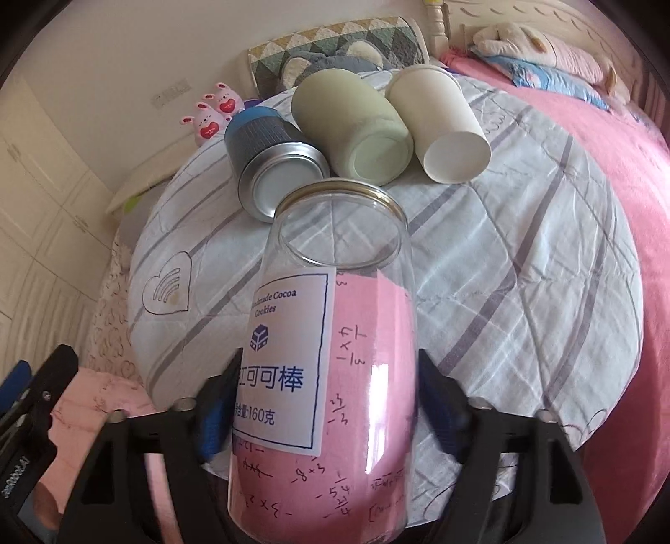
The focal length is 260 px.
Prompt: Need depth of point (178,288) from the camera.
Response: 18.4 centimetres.

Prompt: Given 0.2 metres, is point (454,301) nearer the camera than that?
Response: Yes.

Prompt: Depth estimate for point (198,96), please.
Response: 92.8 centimetres.

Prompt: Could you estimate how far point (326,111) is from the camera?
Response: 15.5 centimetres.

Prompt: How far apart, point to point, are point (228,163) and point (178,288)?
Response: 16.6 centimetres.

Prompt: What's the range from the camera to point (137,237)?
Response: 88.6 centimetres.

